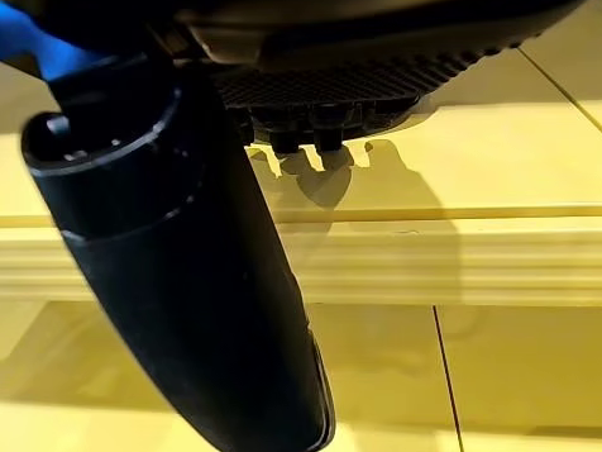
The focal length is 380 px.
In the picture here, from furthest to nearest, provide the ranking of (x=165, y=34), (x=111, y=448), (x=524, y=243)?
(x=111, y=448) > (x=524, y=243) > (x=165, y=34)

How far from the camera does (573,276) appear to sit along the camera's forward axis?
16.1 cm

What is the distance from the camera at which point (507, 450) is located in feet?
1.47

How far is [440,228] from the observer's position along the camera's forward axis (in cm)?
15.9

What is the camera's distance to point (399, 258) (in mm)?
165

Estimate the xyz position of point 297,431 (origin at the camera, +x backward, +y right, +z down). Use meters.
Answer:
(-0.084, -0.001, 0.046)

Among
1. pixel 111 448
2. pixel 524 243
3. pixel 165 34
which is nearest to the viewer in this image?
pixel 165 34

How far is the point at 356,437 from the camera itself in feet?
1.55

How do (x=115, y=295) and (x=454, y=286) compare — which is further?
(x=454, y=286)

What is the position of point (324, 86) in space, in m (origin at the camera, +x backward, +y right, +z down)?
(-0.073, 0.004, -0.026)

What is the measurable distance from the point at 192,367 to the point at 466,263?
13.1cm

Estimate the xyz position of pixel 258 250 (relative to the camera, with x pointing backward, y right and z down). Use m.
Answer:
(-0.069, -0.008, 0.004)

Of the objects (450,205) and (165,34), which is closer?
(165,34)

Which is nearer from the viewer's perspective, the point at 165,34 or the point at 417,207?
the point at 165,34

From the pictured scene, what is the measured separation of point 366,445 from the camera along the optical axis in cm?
46.6

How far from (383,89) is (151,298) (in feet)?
0.19

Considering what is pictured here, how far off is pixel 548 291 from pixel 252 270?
155mm

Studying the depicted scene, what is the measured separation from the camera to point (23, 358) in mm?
611

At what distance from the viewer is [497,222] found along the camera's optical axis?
6.24 inches

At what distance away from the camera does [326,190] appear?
182 mm

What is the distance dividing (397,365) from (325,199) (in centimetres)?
43.5

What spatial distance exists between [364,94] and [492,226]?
0.11 metres

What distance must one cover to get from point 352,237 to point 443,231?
0.121 ft
